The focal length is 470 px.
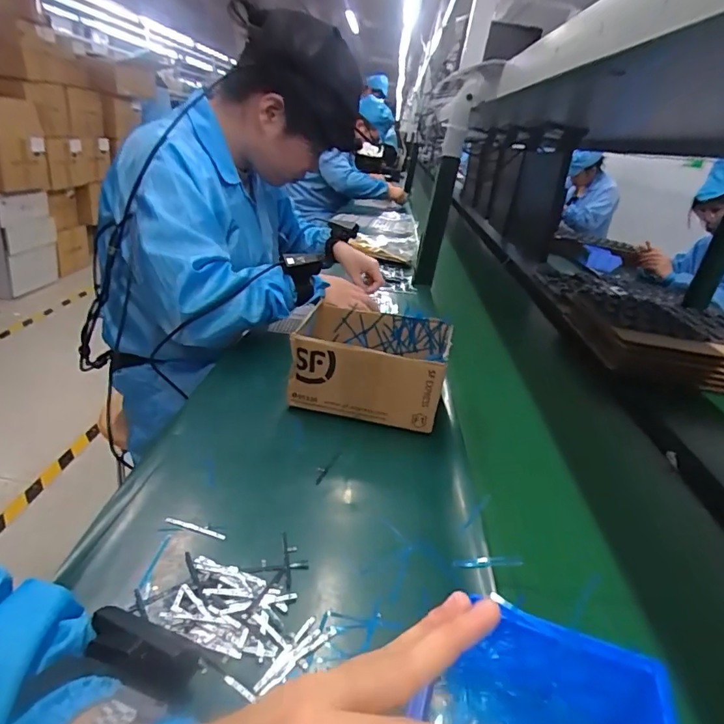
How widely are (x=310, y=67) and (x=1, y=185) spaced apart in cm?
224.4

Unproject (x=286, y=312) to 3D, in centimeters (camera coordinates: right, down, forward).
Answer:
(-12.4, -8.2, 77.8)

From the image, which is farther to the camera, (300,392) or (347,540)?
(300,392)

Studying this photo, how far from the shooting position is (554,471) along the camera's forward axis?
757 millimetres

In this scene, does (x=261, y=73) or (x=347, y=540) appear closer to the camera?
(x=347, y=540)

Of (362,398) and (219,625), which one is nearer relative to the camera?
(219,625)

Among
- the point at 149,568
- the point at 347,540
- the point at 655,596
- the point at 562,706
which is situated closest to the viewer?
the point at 562,706

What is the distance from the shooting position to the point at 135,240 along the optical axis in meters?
0.721

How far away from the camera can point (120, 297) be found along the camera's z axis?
0.838 metres

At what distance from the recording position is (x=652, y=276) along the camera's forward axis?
1.739 meters

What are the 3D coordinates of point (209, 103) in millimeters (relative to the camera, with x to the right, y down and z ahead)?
(-255, -432, 788)

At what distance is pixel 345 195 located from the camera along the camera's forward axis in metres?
2.344

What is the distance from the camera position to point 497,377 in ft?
2.945

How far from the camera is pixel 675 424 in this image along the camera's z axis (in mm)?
879

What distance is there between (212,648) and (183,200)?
618mm

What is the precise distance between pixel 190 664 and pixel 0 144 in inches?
109.04

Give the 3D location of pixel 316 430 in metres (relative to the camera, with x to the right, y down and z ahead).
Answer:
(-0.058, 0.087, 0.599)

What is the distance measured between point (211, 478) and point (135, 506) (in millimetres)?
78

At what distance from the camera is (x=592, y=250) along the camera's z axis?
5.725ft

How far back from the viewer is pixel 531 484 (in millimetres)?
751

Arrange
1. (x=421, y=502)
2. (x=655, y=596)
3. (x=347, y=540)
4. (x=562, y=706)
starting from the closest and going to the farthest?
(x=562, y=706) → (x=347, y=540) → (x=421, y=502) → (x=655, y=596)

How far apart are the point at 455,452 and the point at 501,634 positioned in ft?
0.916

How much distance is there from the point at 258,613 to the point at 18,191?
8.864ft
